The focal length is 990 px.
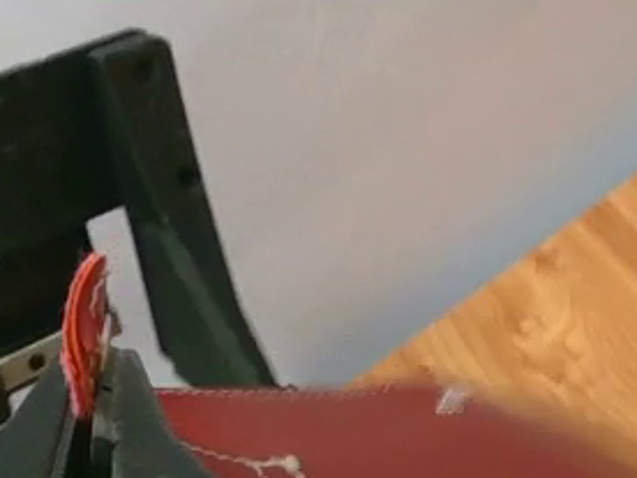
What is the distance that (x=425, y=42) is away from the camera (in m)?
0.73

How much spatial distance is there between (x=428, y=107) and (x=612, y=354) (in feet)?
0.71

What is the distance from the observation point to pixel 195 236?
26.8cm

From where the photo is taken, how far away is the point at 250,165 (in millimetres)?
745

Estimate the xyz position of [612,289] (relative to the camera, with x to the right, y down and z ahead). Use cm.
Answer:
(19.2, 3.4, 70.8)

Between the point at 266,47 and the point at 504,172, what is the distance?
8.42 inches

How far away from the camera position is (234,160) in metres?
0.74

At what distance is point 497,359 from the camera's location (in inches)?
28.75

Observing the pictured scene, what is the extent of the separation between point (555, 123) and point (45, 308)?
1.863 ft

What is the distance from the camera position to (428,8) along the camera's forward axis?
0.72 m

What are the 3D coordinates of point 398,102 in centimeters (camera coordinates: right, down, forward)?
(5.4, -10.0, 74.7)

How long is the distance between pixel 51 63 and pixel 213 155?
18.56 inches

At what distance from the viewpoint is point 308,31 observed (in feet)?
2.32

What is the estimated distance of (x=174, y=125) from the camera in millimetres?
272

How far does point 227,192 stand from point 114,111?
48.7cm

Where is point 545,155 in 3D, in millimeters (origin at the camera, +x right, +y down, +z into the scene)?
(167, -63, 794)

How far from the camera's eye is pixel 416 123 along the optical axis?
2.489 feet
